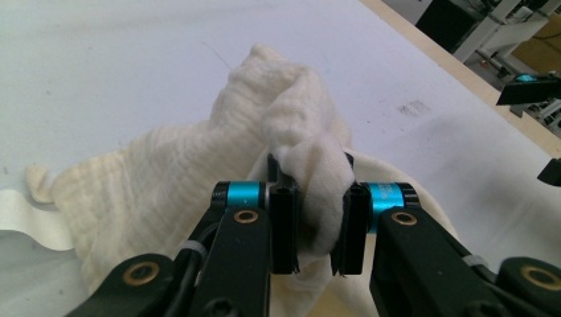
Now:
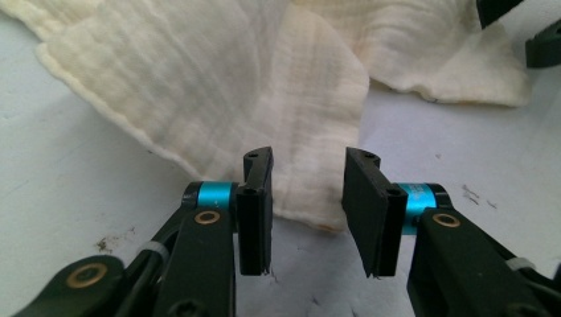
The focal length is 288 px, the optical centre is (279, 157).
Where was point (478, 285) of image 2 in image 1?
on the gripper
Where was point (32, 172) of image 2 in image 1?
[56, 169]
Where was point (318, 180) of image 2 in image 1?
hidden
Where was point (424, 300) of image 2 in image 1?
on the gripper
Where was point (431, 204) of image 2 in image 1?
on the gripper
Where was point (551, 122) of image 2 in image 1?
hidden
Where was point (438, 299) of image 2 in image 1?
on the gripper
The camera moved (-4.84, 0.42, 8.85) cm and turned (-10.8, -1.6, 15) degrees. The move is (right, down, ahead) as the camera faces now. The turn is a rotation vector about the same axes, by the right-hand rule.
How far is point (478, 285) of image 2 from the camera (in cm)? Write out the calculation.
Match in image 1: it moves with the camera, so can't triangulate
Depth by eye ~ 4.8 cm
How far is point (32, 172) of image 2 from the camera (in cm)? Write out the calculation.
Match in image 1: (56, 169)
Lens distortion: small
With the camera's turn undone = (56, 169) rotated by (10.8, 1.6, -15) degrees = (74, 170)
Shift in x = 74 - 32 = 42 px
Pixels from centre = 74 - 279 = -205 px
Depth = (focal length * move right - pixels from centre * move ahead) / shift = (288 * (-4.84) - (-205) * 8.85) / 42 = (-1393.92 - (-1814.25)) / 42 = 420.33 / 42 = 10.0 cm
